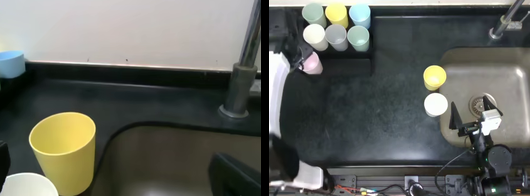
1. distance from fingertips to the faucet near 251,64?
That's about 37 centimeters.
